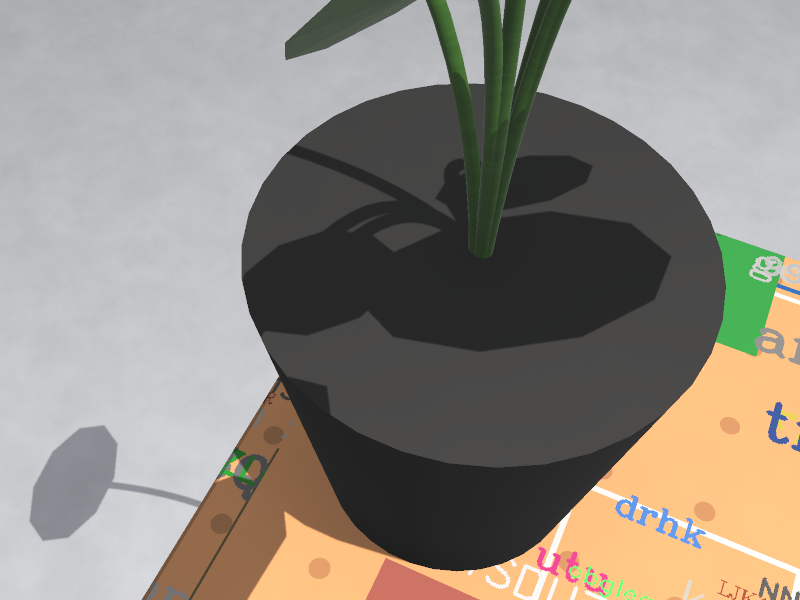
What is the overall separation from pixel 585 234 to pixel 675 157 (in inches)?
45.29

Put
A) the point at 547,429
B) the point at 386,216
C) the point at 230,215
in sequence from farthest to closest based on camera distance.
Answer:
the point at 230,215
the point at 386,216
the point at 547,429

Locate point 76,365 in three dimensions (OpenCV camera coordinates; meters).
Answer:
(-0.366, 0.074, 1.156)

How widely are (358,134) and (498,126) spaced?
8.1cm

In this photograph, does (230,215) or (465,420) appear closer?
(465,420)

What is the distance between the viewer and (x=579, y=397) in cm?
25.2

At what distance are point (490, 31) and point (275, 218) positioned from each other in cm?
10.3

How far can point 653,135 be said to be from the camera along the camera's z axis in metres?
1.397

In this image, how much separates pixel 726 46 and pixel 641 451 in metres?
1.274

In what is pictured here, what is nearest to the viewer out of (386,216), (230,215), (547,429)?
(547,429)

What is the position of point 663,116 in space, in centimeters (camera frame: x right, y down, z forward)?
(36.6, -25.5, 141.9)

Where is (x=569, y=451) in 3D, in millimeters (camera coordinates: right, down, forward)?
(40, 36, 243)

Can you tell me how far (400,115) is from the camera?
30.8 centimetres

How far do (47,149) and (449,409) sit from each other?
48.00 inches

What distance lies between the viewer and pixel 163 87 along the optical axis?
4.669 ft

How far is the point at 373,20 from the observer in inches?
6.95

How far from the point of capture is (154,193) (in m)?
1.309

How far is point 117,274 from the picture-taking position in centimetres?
123.2

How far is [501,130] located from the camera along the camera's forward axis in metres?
0.231

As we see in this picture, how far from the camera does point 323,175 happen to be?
292mm

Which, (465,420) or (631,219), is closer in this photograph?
(465,420)

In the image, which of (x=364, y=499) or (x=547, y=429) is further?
(x=364, y=499)

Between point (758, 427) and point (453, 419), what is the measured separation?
0.184m
